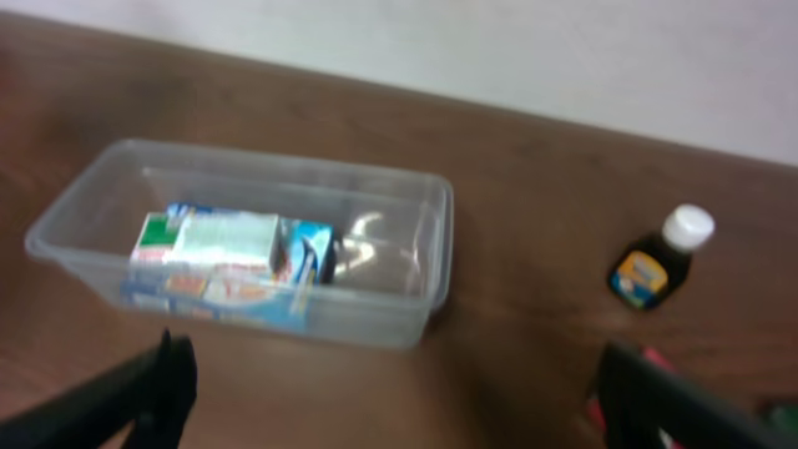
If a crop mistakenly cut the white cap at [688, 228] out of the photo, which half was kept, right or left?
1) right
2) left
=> 2) left
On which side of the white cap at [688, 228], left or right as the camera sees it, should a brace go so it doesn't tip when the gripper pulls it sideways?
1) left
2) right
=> 1) left
